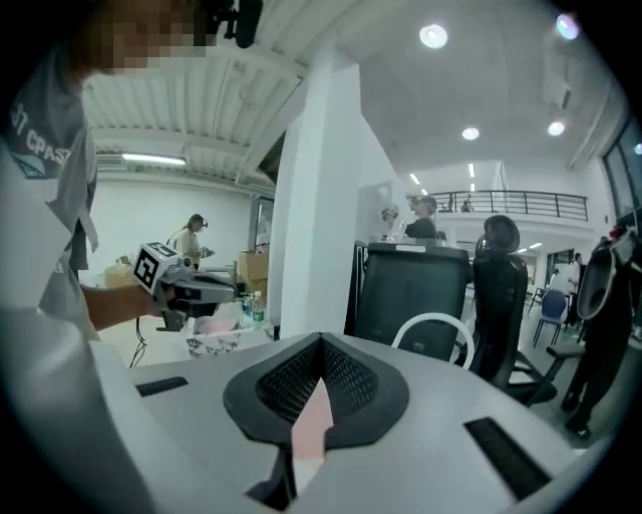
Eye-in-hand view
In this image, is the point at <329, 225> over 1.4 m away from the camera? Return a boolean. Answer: false
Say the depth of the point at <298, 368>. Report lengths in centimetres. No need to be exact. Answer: 8 cm
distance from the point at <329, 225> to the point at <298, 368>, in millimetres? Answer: 523 mm
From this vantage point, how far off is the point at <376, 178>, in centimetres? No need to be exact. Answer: 208 cm
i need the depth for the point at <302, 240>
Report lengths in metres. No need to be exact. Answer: 0.57 m
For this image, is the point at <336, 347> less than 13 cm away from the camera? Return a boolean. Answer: true
